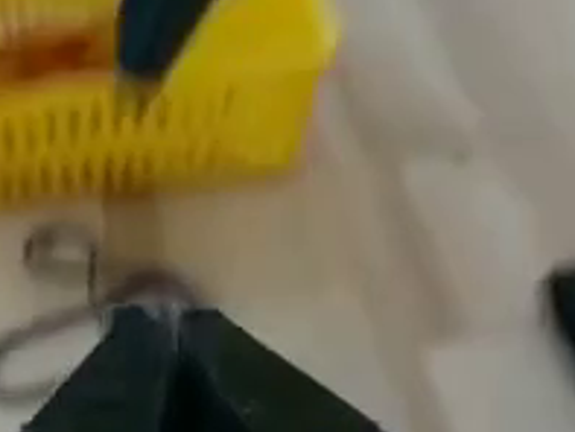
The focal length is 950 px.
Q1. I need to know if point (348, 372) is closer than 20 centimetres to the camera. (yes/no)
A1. No

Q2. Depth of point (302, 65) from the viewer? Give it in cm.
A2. 28.5 centimetres

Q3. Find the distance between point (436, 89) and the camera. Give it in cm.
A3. 35.3 centimetres

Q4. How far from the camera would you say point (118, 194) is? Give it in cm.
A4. 32.1 centimetres

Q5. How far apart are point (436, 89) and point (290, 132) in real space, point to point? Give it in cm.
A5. 6.9 centimetres

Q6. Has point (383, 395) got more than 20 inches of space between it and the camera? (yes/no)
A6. No

